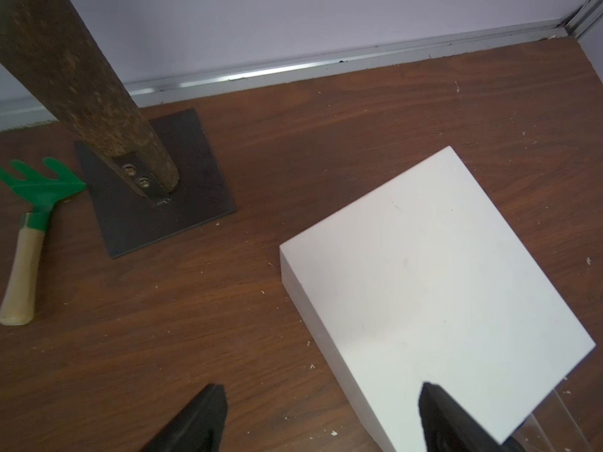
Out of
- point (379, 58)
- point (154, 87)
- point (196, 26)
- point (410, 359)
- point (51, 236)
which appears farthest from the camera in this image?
point (379, 58)

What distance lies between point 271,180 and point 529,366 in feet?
0.993

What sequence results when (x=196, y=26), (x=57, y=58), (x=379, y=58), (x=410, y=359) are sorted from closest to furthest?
(x=410, y=359)
(x=57, y=58)
(x=196, y=26)
(x=379, y=58)

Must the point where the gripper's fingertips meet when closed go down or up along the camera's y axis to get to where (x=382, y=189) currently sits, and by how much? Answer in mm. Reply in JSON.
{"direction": "up", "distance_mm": 80}

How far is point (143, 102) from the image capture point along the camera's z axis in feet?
1.182

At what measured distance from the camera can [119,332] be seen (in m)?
0.274

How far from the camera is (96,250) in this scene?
0.979ft

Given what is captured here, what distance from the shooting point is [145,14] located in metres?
0.307

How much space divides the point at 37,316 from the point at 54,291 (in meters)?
0.026

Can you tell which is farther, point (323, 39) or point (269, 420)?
point (323, 39)

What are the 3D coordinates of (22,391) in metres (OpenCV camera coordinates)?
(-0.268, 0.149, 0.254)

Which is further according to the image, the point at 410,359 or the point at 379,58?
the point at 379,58

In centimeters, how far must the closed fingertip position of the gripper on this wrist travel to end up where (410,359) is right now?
8.2

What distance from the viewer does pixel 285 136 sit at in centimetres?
36.3

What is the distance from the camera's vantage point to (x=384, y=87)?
40.5cm

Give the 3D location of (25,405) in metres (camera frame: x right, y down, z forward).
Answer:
(-0.263, 0.160, 0.250)

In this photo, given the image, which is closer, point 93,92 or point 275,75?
point 93,92

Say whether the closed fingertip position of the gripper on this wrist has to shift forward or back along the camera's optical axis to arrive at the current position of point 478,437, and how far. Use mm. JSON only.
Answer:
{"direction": "back", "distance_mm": 32}

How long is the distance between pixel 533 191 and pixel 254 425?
491 millimetres

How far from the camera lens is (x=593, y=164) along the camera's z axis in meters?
0.400

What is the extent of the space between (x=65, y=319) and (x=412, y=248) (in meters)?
0.346

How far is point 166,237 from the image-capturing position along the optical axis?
1.006 ft

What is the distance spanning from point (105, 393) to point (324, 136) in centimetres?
37.4

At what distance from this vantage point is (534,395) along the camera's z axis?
0.474 ft

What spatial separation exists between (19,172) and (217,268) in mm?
230

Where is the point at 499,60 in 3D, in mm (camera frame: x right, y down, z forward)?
(359, -281, 451)

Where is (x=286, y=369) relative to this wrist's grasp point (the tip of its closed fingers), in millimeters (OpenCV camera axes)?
(-23, 92, 180)
